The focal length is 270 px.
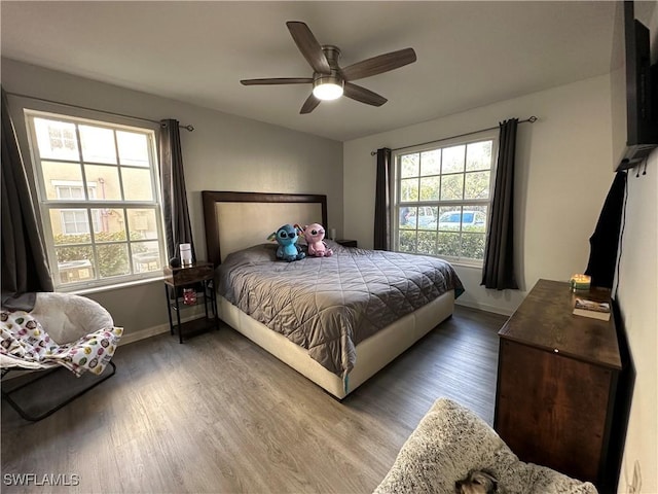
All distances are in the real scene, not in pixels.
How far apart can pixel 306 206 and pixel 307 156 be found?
2.52 feet

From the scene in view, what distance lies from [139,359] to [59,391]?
20.3 inches

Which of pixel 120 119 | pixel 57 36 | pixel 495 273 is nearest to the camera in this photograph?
pixel 57 36

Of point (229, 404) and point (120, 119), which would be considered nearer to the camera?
point (229, 404)

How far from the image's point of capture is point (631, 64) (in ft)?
3.02

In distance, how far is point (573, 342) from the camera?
47.8 inches

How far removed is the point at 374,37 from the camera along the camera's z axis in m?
1.87

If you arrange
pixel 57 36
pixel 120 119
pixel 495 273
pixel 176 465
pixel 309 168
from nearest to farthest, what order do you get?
pixel 176 465 < pixel 57 36 < pixel 120 119 < pixel 495 273 < pixel 309 168

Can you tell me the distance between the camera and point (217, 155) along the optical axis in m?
3.25

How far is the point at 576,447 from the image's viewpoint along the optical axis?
1144 millimetres

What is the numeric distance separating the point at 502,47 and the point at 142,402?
3.64 meters

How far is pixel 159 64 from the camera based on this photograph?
2.17m

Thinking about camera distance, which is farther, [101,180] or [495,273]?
[495,273]

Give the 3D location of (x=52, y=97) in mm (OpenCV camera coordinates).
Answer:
(-2276, -1233, 2240)

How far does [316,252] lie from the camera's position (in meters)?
3.51

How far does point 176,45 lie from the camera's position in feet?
6.32

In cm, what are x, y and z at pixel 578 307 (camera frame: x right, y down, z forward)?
(142, 34, 155)

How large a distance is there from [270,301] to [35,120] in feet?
8.04

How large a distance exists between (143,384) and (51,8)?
97.2 inches

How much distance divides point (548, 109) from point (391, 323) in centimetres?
275

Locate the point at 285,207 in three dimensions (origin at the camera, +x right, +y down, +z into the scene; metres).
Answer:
(-0.63, -0.57, 3.91)

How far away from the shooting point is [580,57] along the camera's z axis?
2174 millimetres

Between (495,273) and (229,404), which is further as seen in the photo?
(495,273)
